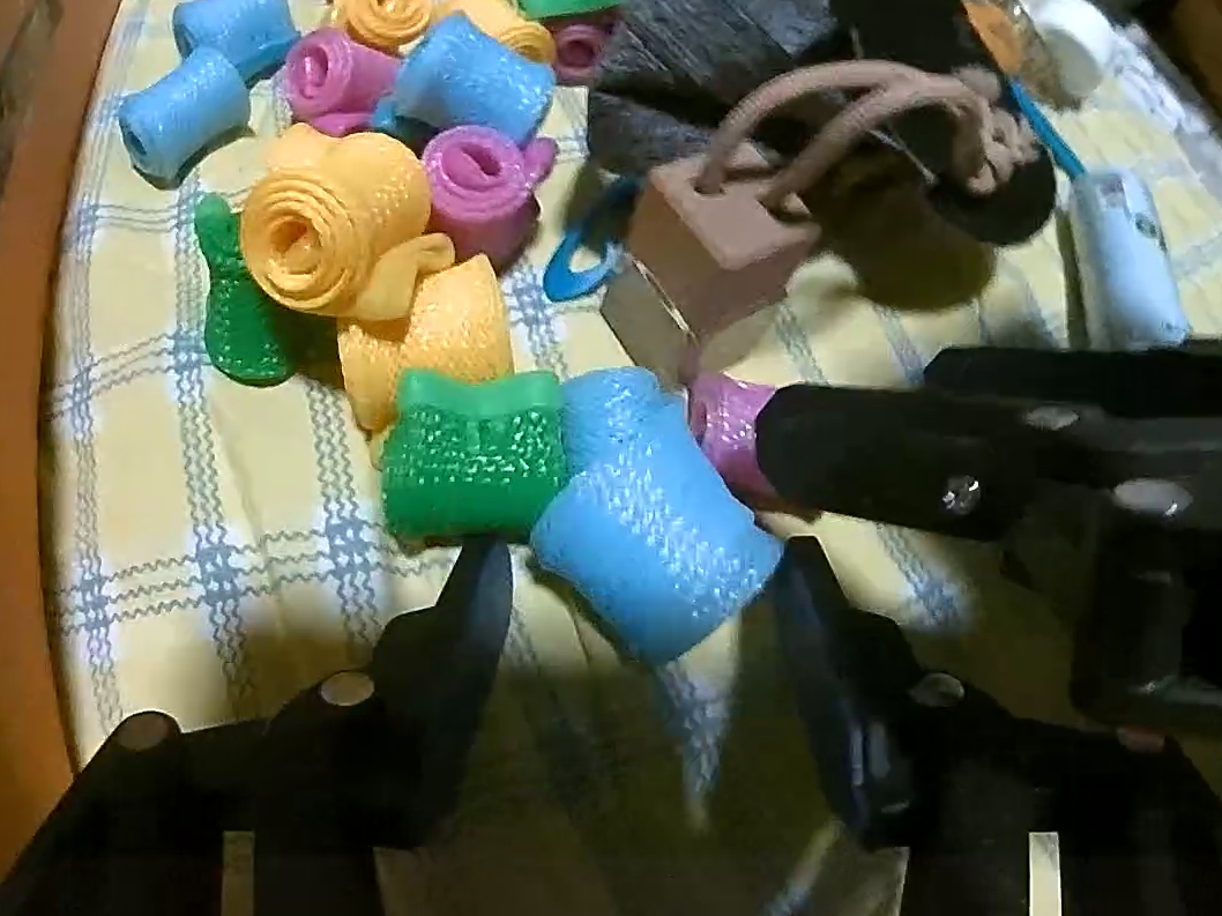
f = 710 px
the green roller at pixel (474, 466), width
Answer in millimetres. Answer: 30 millimetres
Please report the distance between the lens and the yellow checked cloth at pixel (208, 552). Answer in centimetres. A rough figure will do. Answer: 11 centimetres
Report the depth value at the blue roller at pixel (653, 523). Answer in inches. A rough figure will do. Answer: 4 inches
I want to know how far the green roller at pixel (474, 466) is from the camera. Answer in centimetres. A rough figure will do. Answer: 11 centimetres
